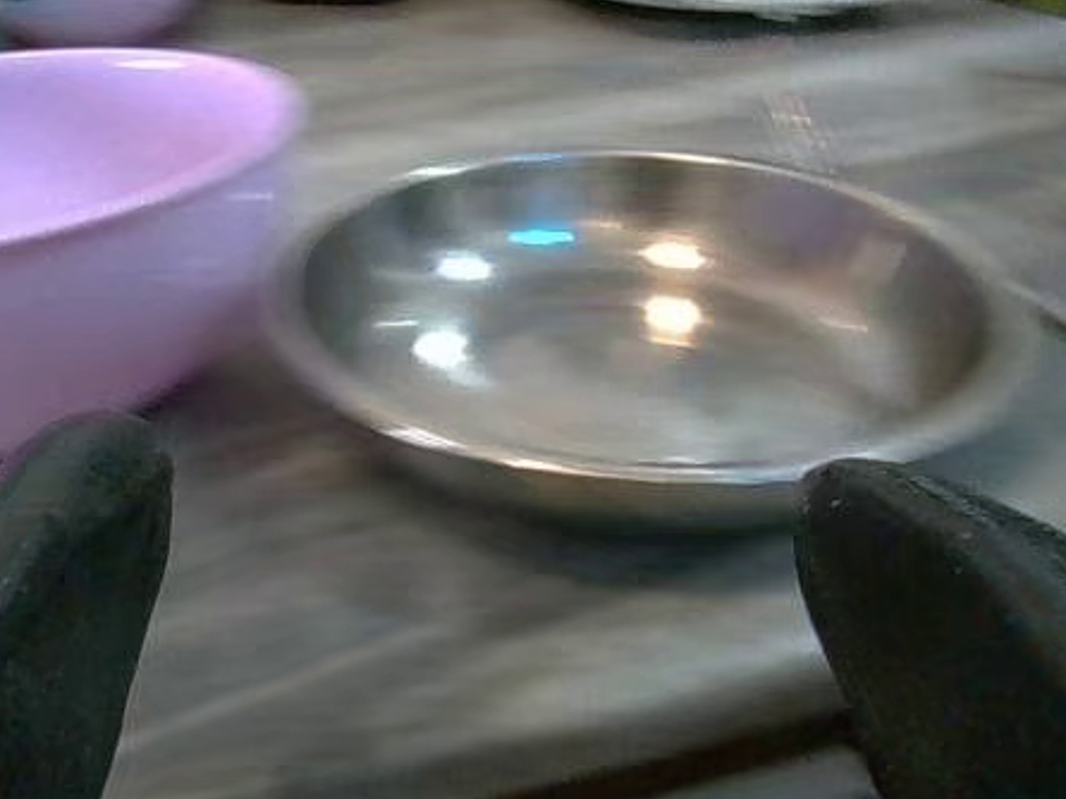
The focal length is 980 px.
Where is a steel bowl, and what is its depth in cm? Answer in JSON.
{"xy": [581, 336], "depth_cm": 24.1}
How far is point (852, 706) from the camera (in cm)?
8.9
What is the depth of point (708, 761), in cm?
15.6
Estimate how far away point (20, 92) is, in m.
0.255
